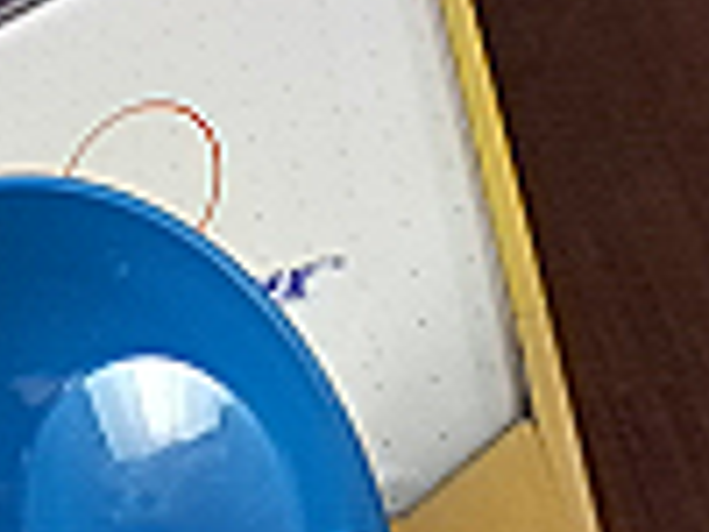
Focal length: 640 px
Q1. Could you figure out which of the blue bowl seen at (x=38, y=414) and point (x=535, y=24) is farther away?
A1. point (x=535, y=24)

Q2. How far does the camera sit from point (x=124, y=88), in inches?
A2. 15.7

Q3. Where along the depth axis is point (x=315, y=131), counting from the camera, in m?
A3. 0.344

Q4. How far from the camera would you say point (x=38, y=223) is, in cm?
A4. 15.6

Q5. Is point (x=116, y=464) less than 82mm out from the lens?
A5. no

